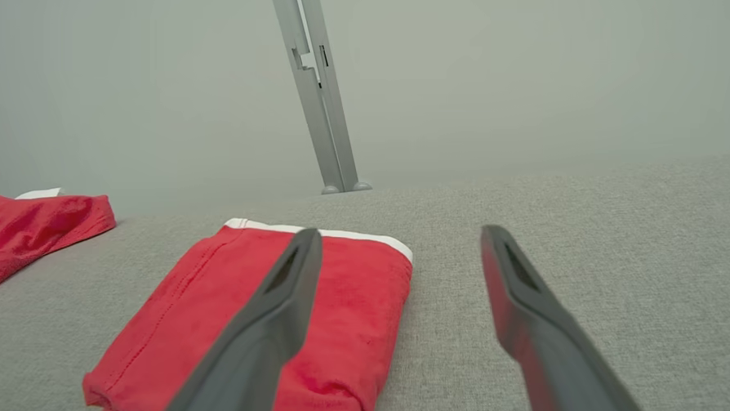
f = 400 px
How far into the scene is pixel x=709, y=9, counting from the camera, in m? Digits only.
0.569
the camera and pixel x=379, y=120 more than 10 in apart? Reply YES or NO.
YES
